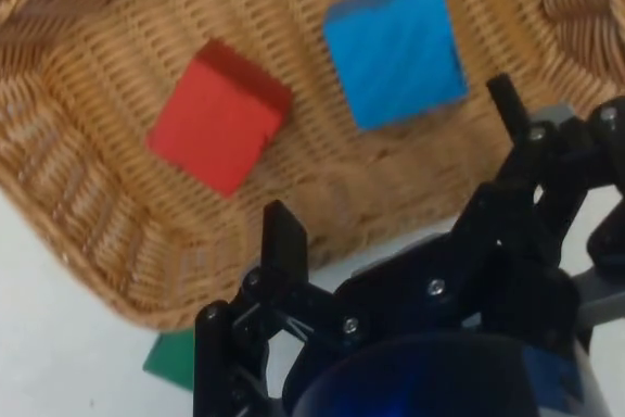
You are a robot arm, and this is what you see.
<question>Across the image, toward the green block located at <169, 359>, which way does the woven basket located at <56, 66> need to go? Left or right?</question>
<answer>Right.</answer>
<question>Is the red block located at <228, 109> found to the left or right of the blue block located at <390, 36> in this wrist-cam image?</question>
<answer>Left.</answer>
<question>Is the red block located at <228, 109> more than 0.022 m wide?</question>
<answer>Yes.</answer>
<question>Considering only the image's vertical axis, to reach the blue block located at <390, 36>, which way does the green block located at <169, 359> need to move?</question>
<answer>Up.</answer>
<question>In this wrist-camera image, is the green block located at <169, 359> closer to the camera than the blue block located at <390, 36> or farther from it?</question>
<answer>Farther.</answer>
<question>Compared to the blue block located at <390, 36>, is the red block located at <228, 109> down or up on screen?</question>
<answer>Down.</answer>
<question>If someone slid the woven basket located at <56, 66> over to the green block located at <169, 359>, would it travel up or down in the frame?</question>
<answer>Down.</answer>
